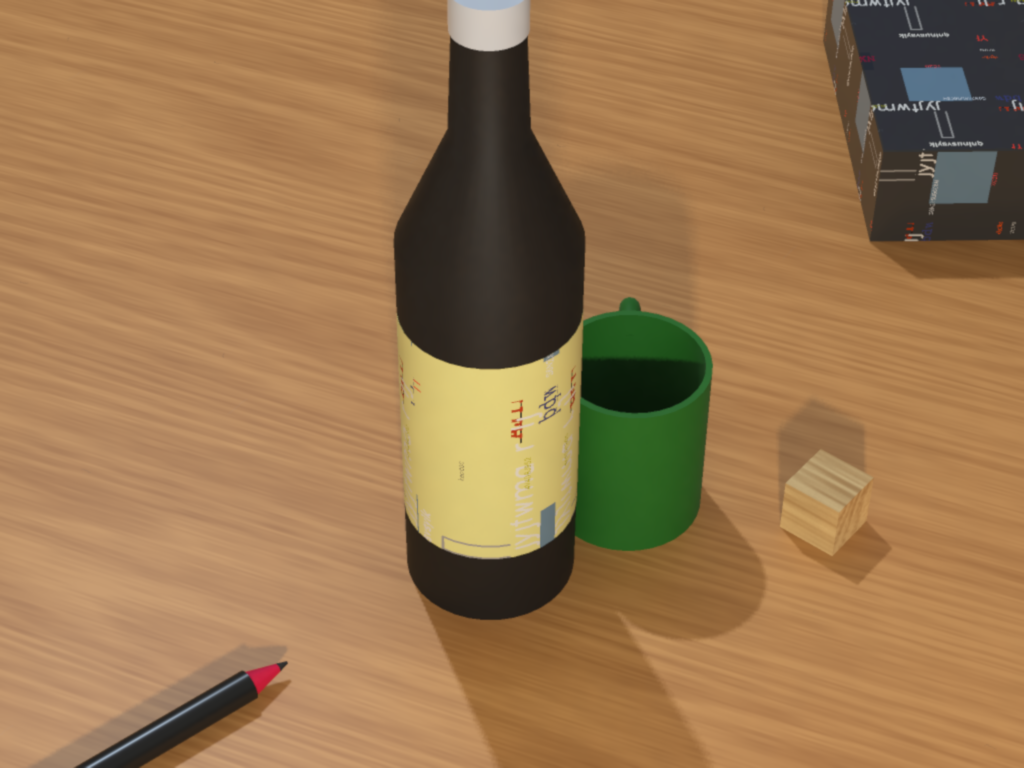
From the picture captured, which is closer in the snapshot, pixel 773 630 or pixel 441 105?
pixel 773 630

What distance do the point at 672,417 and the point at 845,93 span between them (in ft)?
1.16

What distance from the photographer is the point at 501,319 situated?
0.83 m

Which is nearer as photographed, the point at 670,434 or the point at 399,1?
the point at 670,434

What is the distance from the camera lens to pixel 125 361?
3.508 feet

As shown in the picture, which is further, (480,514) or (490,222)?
(480,514)

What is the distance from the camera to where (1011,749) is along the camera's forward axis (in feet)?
2.94

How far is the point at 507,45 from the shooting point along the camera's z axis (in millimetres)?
770

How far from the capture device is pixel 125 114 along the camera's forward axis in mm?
1223

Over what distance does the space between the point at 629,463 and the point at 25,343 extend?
1.091 feet

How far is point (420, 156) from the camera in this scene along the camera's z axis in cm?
119.5

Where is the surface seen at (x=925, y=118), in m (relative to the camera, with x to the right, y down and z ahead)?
(0.216, -0.139, 1.121)

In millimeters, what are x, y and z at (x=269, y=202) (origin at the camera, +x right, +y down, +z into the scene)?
(-132, -99, 1164)

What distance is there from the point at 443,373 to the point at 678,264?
30.4cm

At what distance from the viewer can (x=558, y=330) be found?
2.773 feet

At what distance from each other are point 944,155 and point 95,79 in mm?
491

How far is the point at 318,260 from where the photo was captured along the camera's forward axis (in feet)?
3.70
